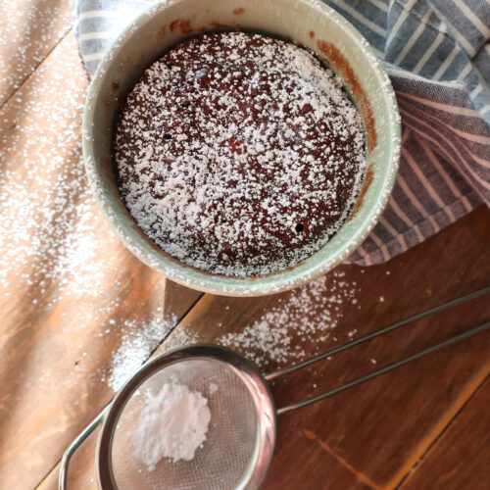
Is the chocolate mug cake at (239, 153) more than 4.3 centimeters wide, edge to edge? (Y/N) Y
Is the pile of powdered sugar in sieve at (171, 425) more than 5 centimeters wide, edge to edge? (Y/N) N
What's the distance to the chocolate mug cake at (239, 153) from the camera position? 24.8 centimeters
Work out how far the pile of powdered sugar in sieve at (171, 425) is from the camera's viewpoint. 30.2 centimeters
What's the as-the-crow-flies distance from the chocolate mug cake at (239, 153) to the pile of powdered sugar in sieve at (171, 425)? 11.8 centimeters
